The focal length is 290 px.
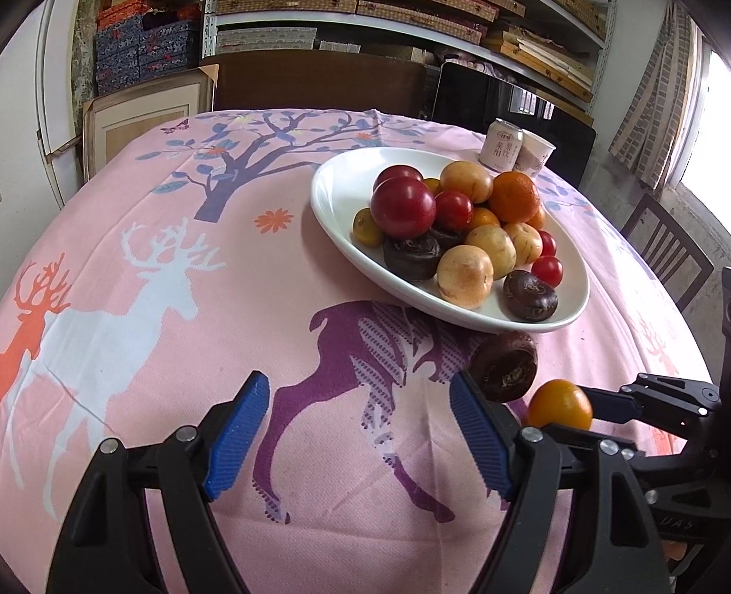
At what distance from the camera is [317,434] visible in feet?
0.414

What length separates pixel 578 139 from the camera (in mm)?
1062

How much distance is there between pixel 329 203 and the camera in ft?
0.722

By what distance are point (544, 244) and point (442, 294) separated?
14.1cm

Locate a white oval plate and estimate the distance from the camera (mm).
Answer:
[335, 188], 237 mm

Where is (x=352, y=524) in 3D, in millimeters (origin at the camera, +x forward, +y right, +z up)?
(99, -5, -99)

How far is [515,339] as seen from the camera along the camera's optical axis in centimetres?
13.7

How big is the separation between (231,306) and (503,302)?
185mm

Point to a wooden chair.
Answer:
(667, 255)

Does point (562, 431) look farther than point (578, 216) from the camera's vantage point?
No

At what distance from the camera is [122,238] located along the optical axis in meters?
0.180

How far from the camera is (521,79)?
3.275 ft

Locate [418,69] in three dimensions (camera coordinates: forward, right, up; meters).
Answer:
(0.902, 0.218, 0.917)

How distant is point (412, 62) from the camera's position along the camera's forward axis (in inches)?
34.80

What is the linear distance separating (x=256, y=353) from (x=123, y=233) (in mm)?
178

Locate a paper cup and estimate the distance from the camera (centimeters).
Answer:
(536, 153), 40.8 centimeters

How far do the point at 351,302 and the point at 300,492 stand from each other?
114 mm

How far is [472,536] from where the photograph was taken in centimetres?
9.8

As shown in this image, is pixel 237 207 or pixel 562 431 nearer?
pixel 562 431

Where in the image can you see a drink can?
[501, 145]

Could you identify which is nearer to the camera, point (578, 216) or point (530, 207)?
point (530, 207)
